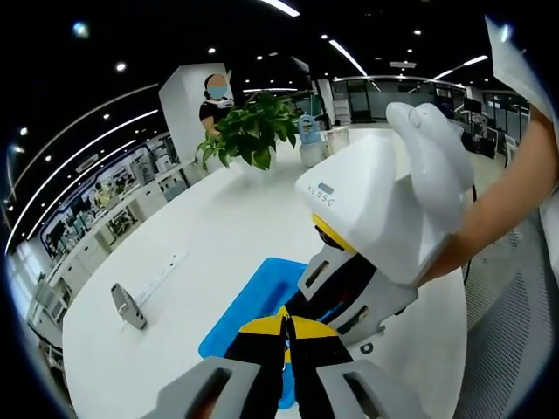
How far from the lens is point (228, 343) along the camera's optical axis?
18.8 centimetres

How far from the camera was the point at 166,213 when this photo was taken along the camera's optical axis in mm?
708

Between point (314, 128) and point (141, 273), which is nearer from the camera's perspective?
point (141, 273)

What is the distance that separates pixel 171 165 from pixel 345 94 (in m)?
5.12

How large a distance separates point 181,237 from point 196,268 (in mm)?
186

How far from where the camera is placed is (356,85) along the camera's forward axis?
4091 millimetres

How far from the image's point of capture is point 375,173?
61 mm

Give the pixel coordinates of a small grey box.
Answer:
[127,306]

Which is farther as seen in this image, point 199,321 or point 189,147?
point 189,147

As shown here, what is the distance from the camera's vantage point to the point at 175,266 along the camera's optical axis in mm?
378

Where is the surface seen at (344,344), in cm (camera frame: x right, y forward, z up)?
(3.7, 10.2, -8.1)

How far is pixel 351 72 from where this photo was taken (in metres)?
3.87

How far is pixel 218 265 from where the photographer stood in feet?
1.15

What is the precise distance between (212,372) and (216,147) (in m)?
0.63

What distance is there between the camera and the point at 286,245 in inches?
14.00

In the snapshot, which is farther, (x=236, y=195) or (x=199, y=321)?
(x=236, y=195)

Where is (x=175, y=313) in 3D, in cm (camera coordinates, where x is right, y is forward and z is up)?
(-21.1, 26.4, -16.5)

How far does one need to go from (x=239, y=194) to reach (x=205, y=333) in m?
0.50

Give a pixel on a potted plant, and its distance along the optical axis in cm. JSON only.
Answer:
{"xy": [254, 132], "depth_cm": 47.5}
